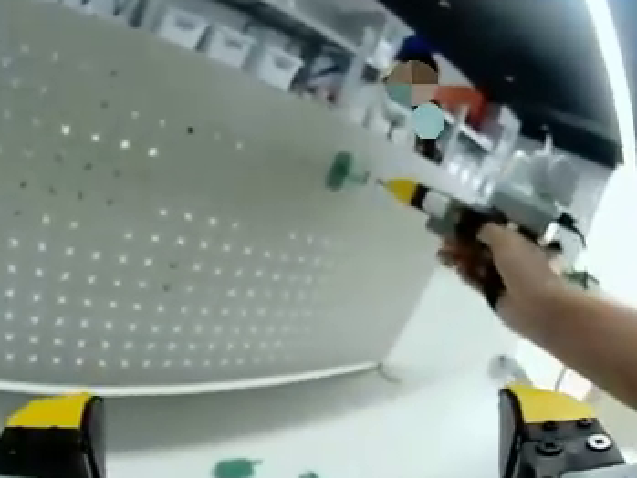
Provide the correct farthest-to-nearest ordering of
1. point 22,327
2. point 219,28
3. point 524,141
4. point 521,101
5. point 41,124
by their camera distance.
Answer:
point 524,141 → point 521,101 → point 219,28 → point 22,327 → point 41,124

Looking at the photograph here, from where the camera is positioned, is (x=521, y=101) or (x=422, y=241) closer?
(x=422, y=241)

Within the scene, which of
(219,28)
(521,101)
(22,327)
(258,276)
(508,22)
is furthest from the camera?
(521,101)

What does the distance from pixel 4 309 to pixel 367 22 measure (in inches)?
123.81

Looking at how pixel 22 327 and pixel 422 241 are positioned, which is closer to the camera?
pixel 22 327

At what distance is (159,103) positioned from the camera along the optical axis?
27.9cm

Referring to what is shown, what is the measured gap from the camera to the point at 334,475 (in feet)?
1.325

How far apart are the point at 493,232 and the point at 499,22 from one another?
3364 millimetres

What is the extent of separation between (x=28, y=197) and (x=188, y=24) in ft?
6.718

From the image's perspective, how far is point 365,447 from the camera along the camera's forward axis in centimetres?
47.1

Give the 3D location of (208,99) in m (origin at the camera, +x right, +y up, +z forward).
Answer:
(-0.092, 0.118, 0.303)

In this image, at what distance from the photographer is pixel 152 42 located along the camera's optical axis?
251mm

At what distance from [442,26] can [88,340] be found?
3.820 meters

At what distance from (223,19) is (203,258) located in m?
2.661

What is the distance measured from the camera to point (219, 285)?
40.1cm

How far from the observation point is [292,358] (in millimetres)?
537

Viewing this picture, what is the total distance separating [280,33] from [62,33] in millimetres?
2960

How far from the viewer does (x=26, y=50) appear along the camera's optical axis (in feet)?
0.636

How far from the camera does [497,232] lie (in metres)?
0.317

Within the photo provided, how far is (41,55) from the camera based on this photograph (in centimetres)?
20.3

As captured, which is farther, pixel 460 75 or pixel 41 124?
pixel 460 75

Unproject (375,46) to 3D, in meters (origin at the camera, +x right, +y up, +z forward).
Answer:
(0.444, 1.443, 2.651)

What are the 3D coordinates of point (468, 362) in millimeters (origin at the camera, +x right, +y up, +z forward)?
(369, -306, 872)
